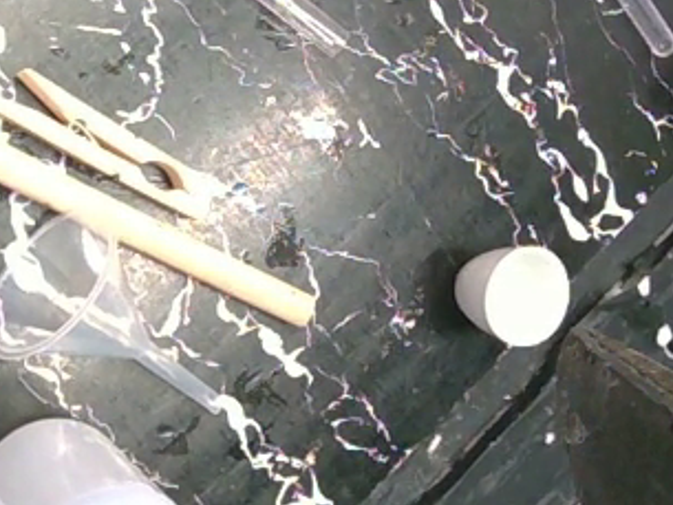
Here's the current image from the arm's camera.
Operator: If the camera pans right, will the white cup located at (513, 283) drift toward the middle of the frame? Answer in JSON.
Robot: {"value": "yes"}
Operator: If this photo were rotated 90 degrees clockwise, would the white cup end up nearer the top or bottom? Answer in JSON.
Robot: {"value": "bottom"}
